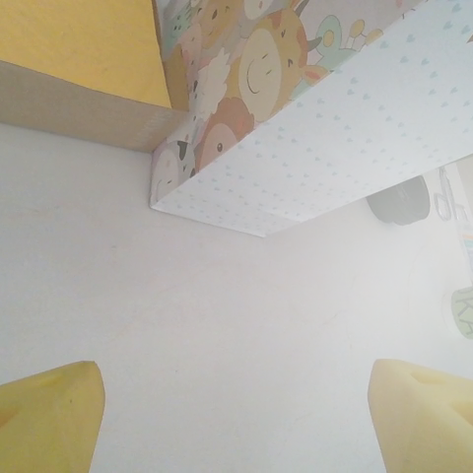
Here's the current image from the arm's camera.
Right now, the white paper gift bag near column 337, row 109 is 142 millimetres from the gripper tips.
